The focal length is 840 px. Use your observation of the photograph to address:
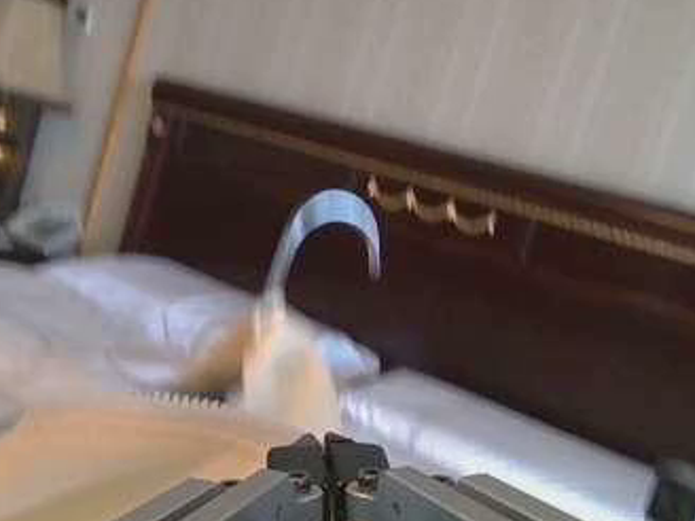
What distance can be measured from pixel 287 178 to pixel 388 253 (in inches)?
14.64

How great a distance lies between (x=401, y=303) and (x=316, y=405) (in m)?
1.664

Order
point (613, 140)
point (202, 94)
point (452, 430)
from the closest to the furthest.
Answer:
1. point (452, 430)
2. point (613, 140)
3. point (202, 94)

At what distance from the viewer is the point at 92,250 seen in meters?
2.665

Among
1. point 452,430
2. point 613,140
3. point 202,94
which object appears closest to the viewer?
point 452,430

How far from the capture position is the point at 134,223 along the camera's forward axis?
8.296ft

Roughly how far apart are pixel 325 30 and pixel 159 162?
63.6 cm

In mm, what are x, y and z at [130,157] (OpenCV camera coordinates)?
(-695, -329, 2623)

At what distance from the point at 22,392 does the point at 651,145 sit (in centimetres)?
139.0

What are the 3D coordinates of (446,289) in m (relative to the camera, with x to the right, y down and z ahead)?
(0.231, 0.068, 2.023)

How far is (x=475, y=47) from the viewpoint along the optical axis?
2079 millimetres

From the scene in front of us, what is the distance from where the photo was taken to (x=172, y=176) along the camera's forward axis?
2467 millimetres

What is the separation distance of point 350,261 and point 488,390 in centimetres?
47.7

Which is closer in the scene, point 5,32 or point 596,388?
point 596,388

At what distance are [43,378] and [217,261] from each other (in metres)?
1.128

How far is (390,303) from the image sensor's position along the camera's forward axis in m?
2.093

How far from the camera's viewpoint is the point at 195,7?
253.3 centimetres

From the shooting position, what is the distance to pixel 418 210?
6.769 feet

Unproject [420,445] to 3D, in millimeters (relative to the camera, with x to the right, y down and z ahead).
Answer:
(128, 330, 1502)

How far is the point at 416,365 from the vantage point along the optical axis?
2.054 meters

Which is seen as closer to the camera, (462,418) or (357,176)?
(462,418)

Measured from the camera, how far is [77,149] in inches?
108.18
